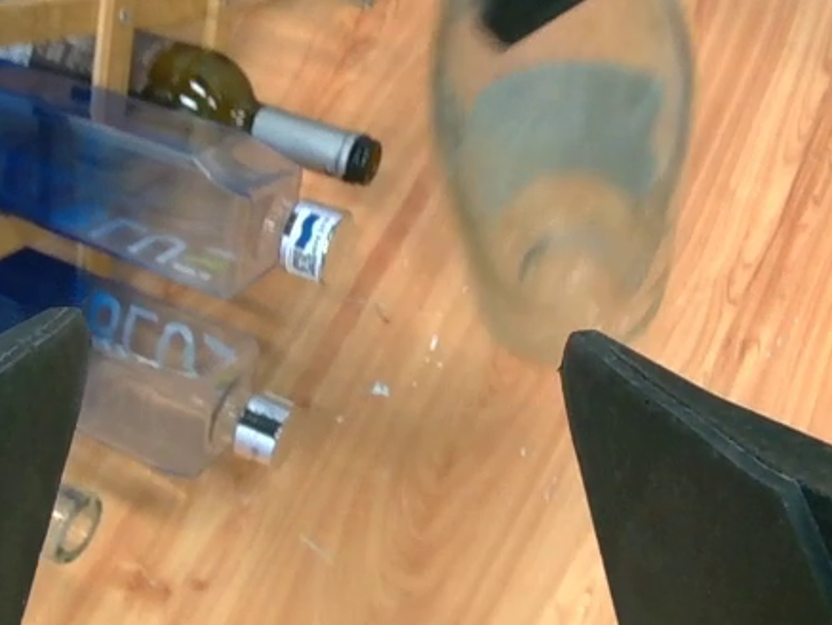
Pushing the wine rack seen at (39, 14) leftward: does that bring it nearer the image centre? No.
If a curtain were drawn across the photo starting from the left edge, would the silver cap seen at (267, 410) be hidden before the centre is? Yes.
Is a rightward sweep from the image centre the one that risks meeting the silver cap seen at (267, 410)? No.
